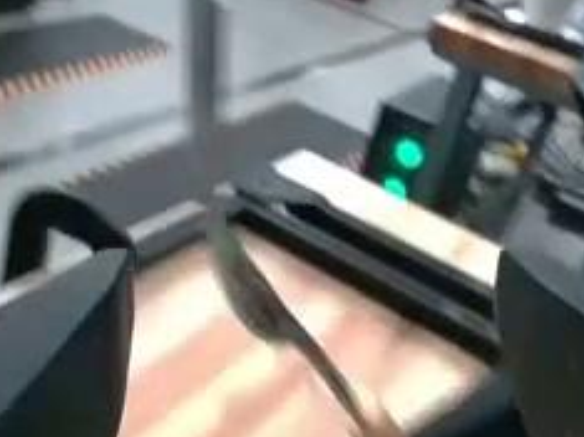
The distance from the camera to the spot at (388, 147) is 229.0 centimetres.
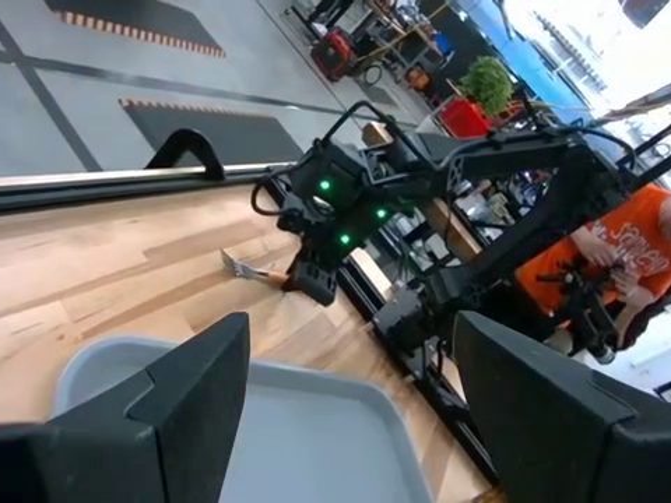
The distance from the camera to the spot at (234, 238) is 64.4 centimetres.
